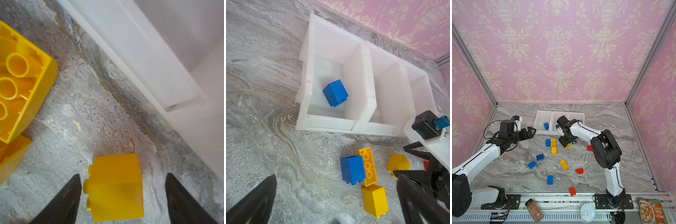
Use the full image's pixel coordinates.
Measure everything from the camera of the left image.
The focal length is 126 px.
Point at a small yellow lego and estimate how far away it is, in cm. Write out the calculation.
Location: (114, 186)
Endpoints: (83, 190), (142, 185)
Size in pixels = √((142 − 83)² + (190 − 185)²) = 59 px
Physical size ≈ 4.3 cm
Depth = focal length × physical size ÷ size in pixels = 126 × 4.3 ÷ 59 = 9.2 cm
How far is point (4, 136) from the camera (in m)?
0.086
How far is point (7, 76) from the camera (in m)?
0.081
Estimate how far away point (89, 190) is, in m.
0.088
